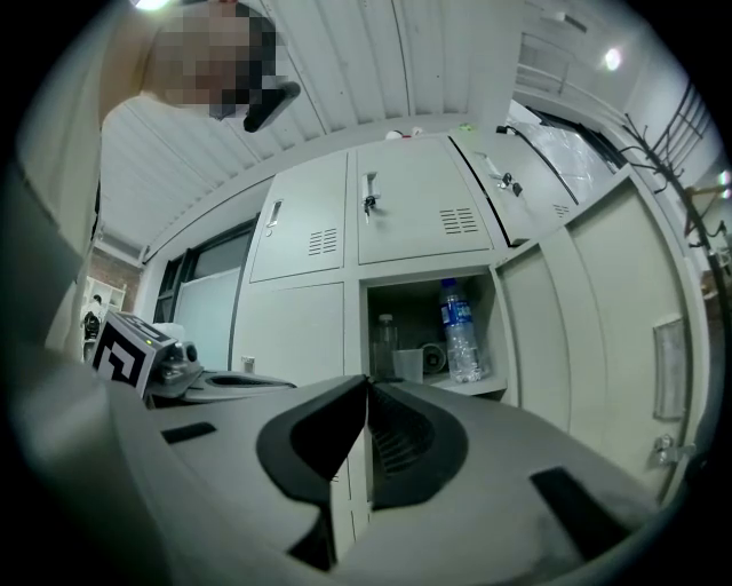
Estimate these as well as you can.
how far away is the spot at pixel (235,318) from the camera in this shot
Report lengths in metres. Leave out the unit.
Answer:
1.223
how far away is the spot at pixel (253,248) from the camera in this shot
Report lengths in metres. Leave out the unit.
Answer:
0.423
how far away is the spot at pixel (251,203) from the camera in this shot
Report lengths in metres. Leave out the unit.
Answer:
1.481
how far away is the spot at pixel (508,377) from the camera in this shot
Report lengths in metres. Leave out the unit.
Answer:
0.246
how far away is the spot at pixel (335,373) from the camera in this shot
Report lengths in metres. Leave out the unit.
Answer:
0.274
